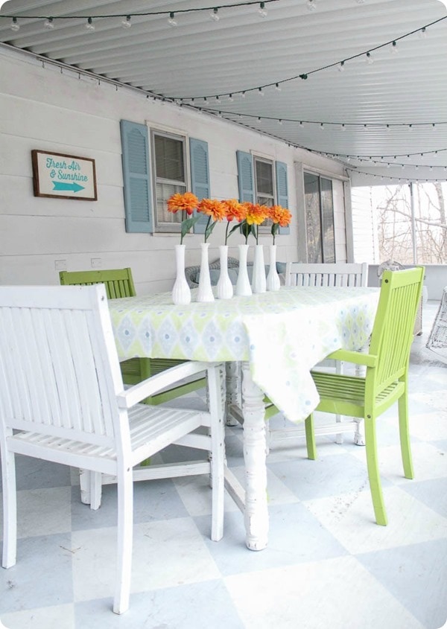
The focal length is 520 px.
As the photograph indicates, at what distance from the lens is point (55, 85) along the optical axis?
4.02 m

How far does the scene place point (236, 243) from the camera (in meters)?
6.38

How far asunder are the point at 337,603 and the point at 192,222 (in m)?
1.45

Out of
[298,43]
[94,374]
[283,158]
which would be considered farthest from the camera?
[283,158]

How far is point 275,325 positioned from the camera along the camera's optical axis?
1.73m

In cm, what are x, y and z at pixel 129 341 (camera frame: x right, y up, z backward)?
(-35, -10, -191)

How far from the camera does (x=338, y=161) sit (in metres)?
9.45

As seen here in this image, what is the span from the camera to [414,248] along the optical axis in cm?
1005

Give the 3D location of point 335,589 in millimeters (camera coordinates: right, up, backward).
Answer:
(333, -816, -1550)

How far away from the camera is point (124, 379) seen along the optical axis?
2625 millimetres

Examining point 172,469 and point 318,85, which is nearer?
point 172,469

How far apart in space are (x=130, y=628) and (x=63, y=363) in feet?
2.48

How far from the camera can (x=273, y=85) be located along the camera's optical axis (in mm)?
4660

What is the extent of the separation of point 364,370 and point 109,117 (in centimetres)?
317

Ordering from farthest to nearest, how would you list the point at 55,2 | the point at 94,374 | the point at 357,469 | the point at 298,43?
1. the point at 298,43
2. the point at 55,2
3. the point at 357,469
4. the point at 94,374

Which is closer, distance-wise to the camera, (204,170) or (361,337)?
(361,337)

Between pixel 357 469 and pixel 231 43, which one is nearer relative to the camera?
pixel 357 469

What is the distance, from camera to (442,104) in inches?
208

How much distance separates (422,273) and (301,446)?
110 centimetres

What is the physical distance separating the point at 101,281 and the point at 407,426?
5.88 feet

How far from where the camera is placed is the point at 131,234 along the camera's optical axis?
4.75 m

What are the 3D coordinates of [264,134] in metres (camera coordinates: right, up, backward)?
(0.53, 2.35, -6.81)

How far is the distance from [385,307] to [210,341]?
0.64 m
